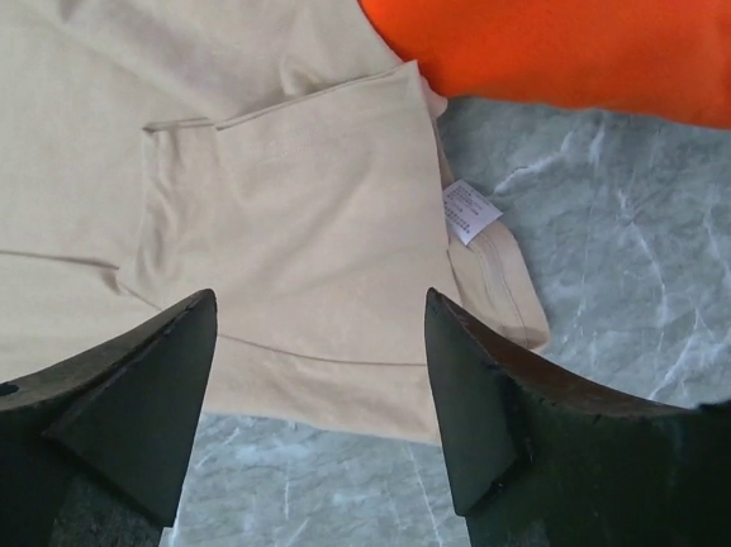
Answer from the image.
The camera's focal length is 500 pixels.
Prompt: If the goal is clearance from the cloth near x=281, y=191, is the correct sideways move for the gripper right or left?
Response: Right.

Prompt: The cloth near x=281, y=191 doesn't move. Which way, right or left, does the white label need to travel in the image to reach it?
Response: Left.

